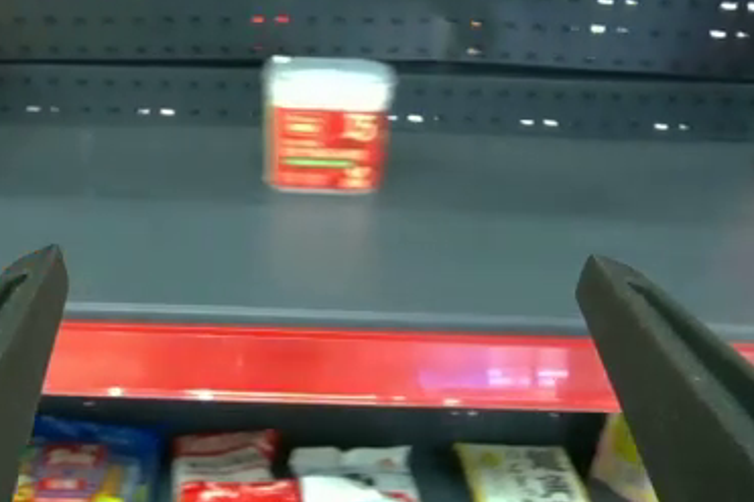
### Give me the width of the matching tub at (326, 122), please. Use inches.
3.4

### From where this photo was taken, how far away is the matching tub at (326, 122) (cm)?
46.5

